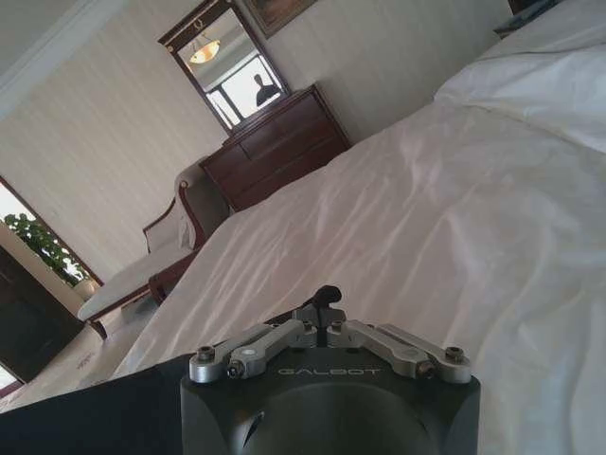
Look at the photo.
Query: Checking: how far is point (160, 42) from my camera right now?
Result: around 3.1 m
Query: Looking at this photo, what's the depth of point (448, 318)?
Result: around 0.5 m
Query: dist point (239, 121) to point (320, 164)?
Result: around 0.9 m
Query: Is the distance from the camera to point (320, 164) smaller than the distance from the camera to point (288, 196)? (Y/N)
Result: N
Query: Checking: how far is point (519, 298) from my camera right now?
Result: around 0.4 m
Query: Now find how far point (160, 42) is from point (519, 298).
Result: around 3.5 m
